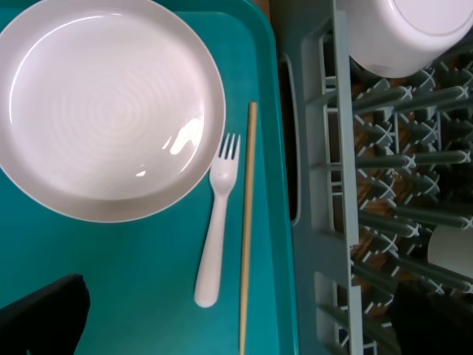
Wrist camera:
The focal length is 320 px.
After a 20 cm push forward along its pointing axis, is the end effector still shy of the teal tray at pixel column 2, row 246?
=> No.
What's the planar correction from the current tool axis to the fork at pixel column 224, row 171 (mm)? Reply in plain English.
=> Aligning the claw with the fork at pixel column 224, row 171 in gripper coordinates takes 15 mm left and 50 mm down.
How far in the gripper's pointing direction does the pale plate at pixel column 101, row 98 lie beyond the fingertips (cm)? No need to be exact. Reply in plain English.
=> Along the tool axis, the pale plate at pixel column 101, row 98 sits beyond the tool tip by 20 cm.
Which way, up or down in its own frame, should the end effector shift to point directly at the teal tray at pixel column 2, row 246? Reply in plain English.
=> In gripper coordinates, the vertical direction toward the teal tray at pixel column 2, row 246 is down.
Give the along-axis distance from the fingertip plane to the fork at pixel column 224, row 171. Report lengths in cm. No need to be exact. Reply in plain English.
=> In the gripper's forward direction, the gap from the tips to the fork at pixel column 224, row 171 measures 19 cm.
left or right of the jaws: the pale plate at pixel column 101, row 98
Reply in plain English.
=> Relative to my fingers, the pale plate at pixel column 101, row 98 is on my left.
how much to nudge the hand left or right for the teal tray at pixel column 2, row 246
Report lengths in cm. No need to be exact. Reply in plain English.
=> The off-center distance of the teal tray at pixel column 2, row 246 from the gripper centerline is 20 cm left.
